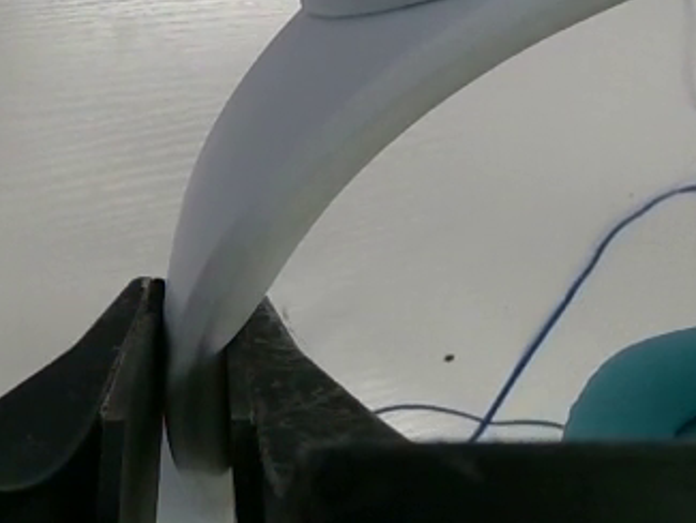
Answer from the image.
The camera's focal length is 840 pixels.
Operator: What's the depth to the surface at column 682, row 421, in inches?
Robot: Roughly 7.7 in.
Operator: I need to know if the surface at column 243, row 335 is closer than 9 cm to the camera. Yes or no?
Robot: No.
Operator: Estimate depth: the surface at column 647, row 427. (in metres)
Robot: Roughly 0.191 m.
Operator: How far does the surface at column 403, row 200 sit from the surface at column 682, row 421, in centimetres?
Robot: Roughly 18.9 cm.
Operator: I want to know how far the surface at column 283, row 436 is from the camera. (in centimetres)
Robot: Roughly 8.1 cm.
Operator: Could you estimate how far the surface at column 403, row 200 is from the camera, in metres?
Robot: Roughly 0.367 m.
